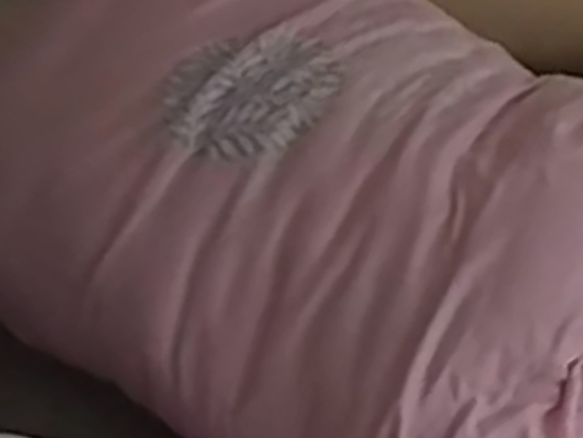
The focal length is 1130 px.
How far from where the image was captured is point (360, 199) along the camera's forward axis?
894 millimetres

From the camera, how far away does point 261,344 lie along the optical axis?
2.841 feet

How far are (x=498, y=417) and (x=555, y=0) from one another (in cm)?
88.6

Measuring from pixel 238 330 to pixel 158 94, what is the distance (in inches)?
8.91

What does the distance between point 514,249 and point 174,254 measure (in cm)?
27.0

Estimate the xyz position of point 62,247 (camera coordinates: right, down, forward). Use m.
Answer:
(-0.186, 0.024, 0.957)

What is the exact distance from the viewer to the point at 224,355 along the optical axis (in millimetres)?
869

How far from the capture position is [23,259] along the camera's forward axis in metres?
0.97

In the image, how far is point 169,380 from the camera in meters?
0.89

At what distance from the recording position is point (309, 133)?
0.94 metres

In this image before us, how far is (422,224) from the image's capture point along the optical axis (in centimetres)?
86.1

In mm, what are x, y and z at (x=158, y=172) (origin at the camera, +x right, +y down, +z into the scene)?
(-107, -37, 944)

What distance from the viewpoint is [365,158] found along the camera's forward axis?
918 mm

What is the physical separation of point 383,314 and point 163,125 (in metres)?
0.26

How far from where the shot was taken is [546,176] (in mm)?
873

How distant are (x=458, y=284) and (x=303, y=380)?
135mm

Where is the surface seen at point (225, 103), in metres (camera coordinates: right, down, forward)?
(-0.054, -0.097, 0.974)
